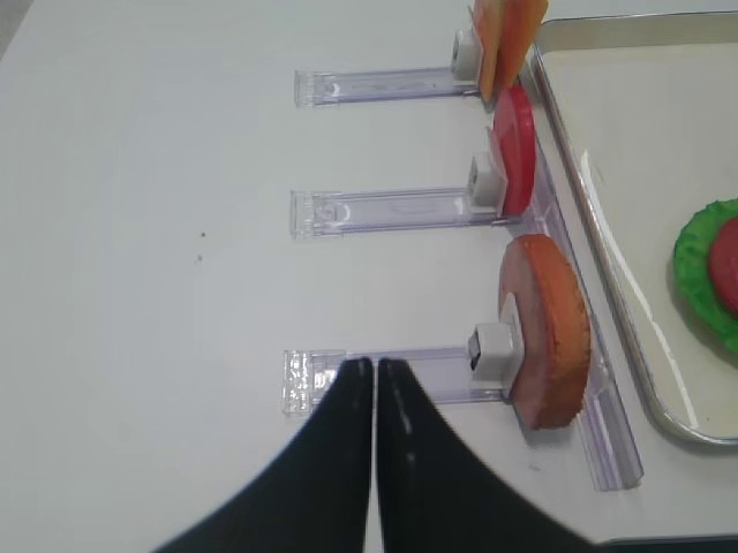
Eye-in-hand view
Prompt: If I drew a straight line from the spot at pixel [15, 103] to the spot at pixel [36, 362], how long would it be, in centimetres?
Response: Best guess: 26.3 cm.

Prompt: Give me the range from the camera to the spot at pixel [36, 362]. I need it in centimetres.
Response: 35.0 cm.

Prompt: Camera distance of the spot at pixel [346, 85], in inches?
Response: 19.0 in.

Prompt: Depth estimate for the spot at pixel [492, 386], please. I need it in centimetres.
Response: About 30.9 cm from the camera.

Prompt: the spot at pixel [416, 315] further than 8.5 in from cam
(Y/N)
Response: Y

